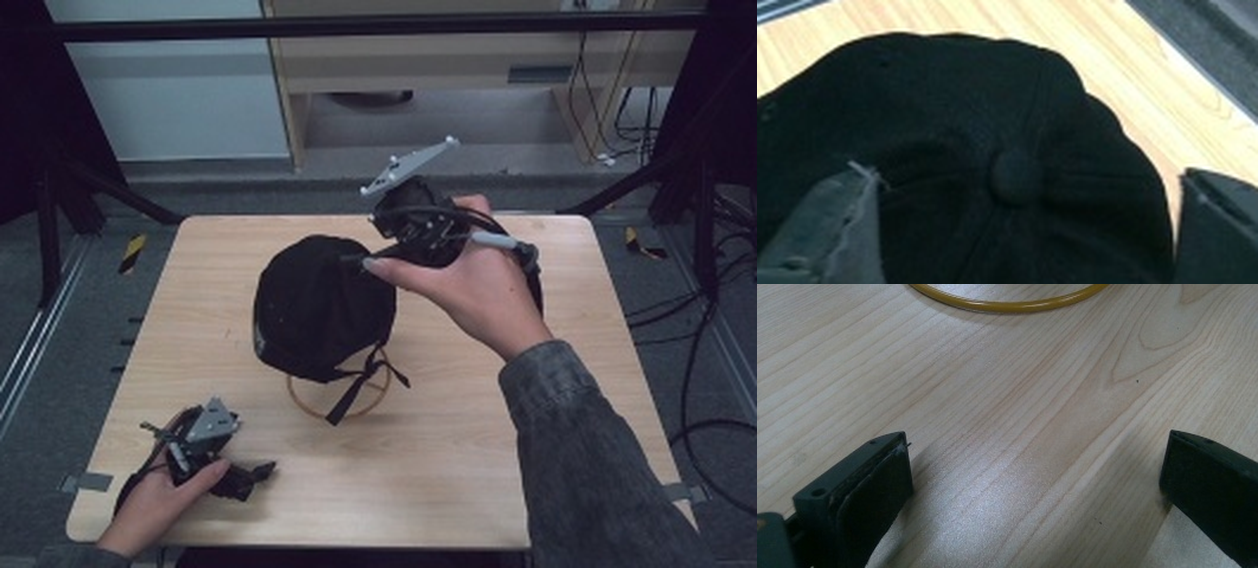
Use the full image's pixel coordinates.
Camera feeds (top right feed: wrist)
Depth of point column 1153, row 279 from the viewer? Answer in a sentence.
The depth at point column 1153, row 279 is 0.200 m.

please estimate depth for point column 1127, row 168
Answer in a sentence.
From where the picture was taken, point column 1127, row 168 is about 0.188 m away.

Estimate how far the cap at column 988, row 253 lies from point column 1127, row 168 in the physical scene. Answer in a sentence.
The direct distance between point column 1127, row 168 and the cap at column 988, row 253 works out to 0.060 m.

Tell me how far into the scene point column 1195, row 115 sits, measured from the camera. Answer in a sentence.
The depth at point column 1195, row 115 is 0.529 m.

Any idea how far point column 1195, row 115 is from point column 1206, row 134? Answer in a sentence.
The real-world distance between point column 1195, row 115 and point column 1206, row 134 is approximately 0.021 m.

